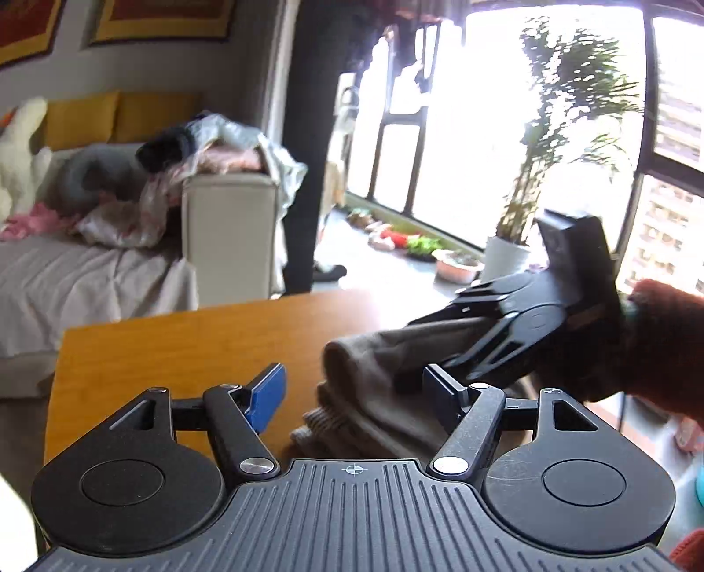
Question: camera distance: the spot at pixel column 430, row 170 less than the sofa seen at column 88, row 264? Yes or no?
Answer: No.

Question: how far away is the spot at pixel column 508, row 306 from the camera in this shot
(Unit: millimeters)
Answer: ~239 millimeters.

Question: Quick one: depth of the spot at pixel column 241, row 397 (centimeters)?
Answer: ~10.8 centimeters.

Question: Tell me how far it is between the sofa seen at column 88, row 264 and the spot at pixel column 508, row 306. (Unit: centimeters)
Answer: ~88.8 centimeters.

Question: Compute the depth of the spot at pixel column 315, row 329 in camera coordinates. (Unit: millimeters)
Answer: ~422 millimeters.

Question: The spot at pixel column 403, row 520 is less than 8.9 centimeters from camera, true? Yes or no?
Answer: Yes.

